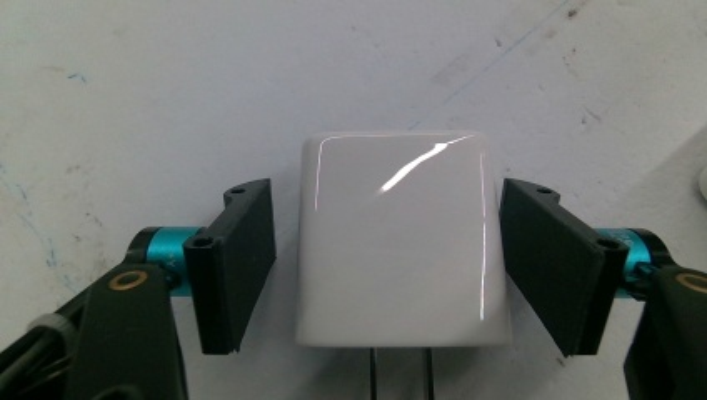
From this photo, how wide is the glossy white plug adapter at pixel <404, 272>? I need it in mm. -> 42
